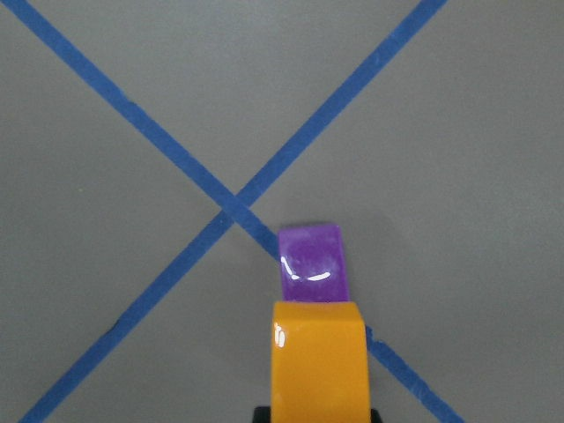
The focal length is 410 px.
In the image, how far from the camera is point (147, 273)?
223 millimetres

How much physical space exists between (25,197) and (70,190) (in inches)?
1.03

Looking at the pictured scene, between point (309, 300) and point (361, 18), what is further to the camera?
point (361, 18)

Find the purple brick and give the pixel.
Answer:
(313, 263)

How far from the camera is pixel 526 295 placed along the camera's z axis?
217mm

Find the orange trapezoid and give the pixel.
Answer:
(318, 361)

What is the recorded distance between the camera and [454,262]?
21.8 cm

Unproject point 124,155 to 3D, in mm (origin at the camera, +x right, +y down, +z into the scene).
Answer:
(-86, -30, 221)

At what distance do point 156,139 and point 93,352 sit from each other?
12.3 cm

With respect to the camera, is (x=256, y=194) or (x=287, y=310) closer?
(x=287, y=310)

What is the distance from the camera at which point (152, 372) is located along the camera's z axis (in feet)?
0.735

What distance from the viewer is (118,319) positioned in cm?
22.4

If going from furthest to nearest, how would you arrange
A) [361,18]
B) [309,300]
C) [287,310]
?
[361,18] > [309,300] > [287,310]

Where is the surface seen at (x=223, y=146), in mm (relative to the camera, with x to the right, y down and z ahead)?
(-32, -34, 219)

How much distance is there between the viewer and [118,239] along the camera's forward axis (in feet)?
0.729

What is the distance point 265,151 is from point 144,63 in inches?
3.16

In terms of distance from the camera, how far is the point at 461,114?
215 mm

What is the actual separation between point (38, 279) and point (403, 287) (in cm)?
20.0

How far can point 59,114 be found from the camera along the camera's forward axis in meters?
0.221
